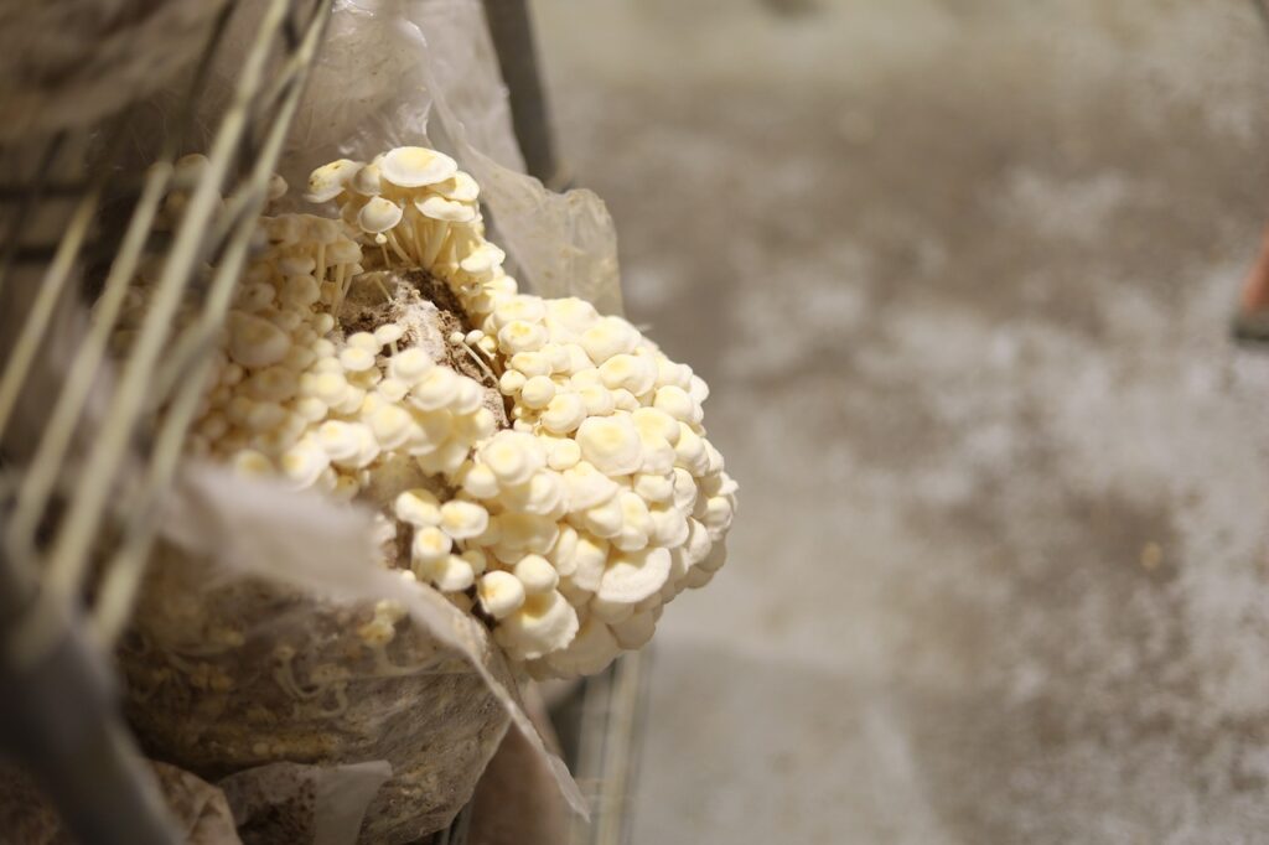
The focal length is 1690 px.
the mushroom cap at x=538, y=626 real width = 2.0 centimeters
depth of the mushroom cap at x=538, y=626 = 41.7 centimeters
